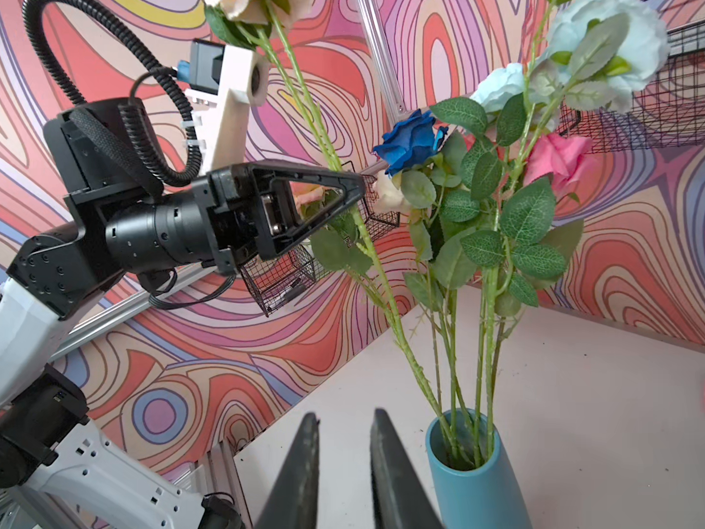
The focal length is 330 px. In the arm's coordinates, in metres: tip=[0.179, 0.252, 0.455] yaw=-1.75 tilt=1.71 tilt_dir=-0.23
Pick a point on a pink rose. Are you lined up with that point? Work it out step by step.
Pink rose: pixel (558, 157)
Where the gripper would land, going straight down: below the image
Error right in the image ≈ 0.178 m
Error up in the image ≈ 0.188 m
Image right, in the arm's axes = (cos(yaw), sin(yaw)) = (cos(-1.75), sin(-1.75)) = (-0.178, -0.984)
Image up, in the arm's axes = (-sin(yaw), cos(yaw)) = (0.984, -0.178)
Move = error right × image right + error up × image up = 0.178 × (-0.178, -0.984) + 0.188 × (0.984, -0.178) = (0.153, -0.209) m
Target = tip + move = (0.179, 0.252) + (0.153, -0.209) = (0.332, 0.043) m
Length of the move = √(0.153² + (-0.209)²) = 0.259 m
Lined up (within 0.02 m)? 0.259 ≥ 0.02, so no
